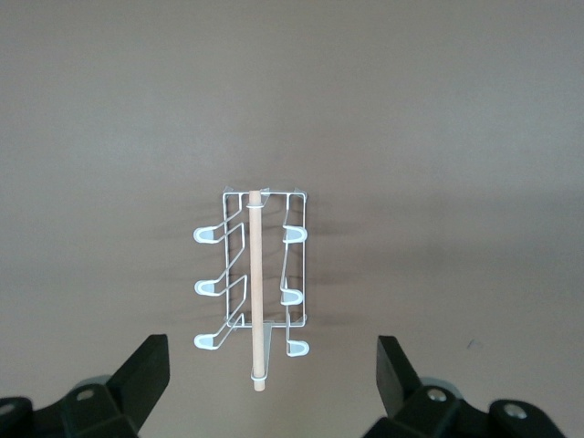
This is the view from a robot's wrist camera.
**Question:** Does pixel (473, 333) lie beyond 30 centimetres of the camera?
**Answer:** Yes

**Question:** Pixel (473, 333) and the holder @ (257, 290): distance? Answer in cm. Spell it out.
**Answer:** Forty-three centimetres

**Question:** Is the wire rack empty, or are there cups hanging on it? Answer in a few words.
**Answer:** Empty, no cups on it.

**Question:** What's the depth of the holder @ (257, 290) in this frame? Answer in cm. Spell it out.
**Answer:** Forty-two centimetres

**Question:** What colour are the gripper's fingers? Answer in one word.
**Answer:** Black

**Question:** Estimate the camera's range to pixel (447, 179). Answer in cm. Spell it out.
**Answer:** Fifty-eight centimetres

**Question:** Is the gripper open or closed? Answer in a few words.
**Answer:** It is open.

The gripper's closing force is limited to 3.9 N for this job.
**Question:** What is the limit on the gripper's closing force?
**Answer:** The closing force is limited to 3.9 N.

